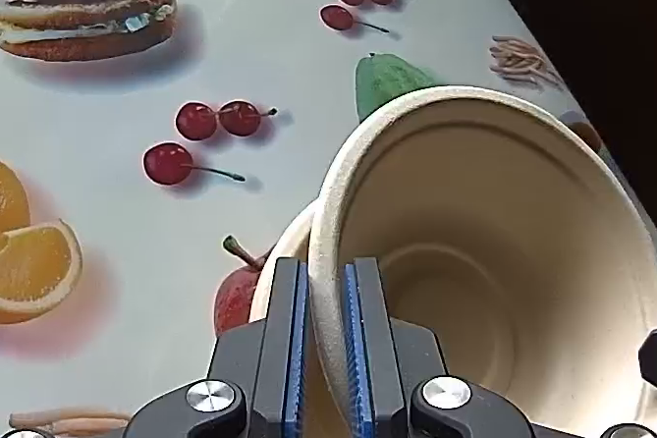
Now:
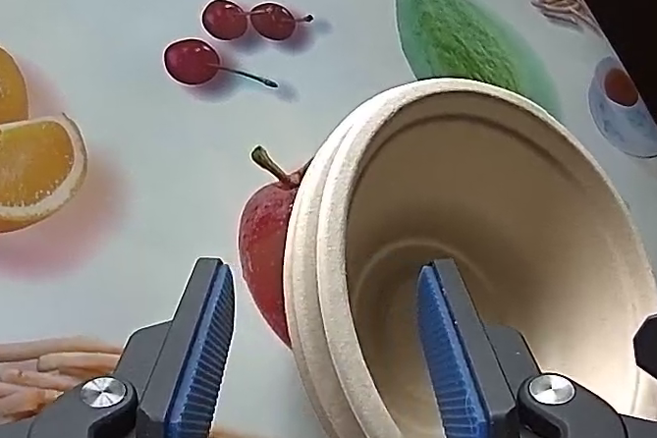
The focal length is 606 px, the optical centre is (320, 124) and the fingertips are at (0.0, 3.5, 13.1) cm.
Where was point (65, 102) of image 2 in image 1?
[60, 209]
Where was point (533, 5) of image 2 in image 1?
[492, 70]
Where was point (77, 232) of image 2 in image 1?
[77, 320]
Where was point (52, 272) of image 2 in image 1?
[58, 354]
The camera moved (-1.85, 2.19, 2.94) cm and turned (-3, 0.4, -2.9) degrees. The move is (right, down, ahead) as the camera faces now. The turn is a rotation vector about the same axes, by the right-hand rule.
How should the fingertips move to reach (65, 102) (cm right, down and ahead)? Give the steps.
Match in image 1: (60, 209)
Lens distortion: too large to triangulate
Depth ~ 17.6 cm
Right of the camera ~ -7.9 cm
Down from the camera ~ -0.7 cm
From the fingertips = (right, down, depth) - fingertips = (-7.9, -0.7, 17.6) - (0.0, 3.5, 13.1) = (-7.9, -4.2, 4.5) cm
Is that point where the fingertips would close? no
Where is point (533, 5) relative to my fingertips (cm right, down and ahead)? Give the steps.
Match in image 1: (492, 70)
Lens distortion: too large to triangulate
Depth ~ 33.0 cm
Right of the camera ~ 12.3 cm
Down from the camera ~ -6.9 cm
From the fingertips = (right, down, depth) - fingertips = (12.3, -6.9, 33.0) - (0.0, 3.5, 13.1) = (12.3, -10.4, 19.9) cm
Is that point where the fingertips would close? no
